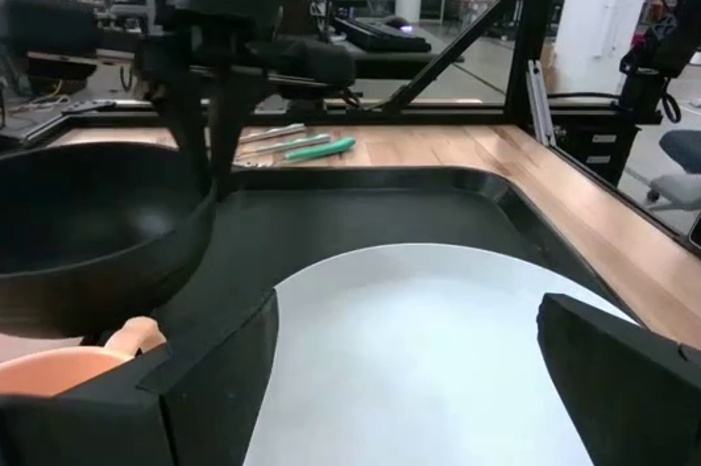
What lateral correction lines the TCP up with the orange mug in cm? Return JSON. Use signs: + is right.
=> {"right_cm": -13.0}
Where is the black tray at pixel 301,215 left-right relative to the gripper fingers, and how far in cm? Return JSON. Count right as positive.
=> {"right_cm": -8.5}
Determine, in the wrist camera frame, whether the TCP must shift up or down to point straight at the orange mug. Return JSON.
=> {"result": "down"}
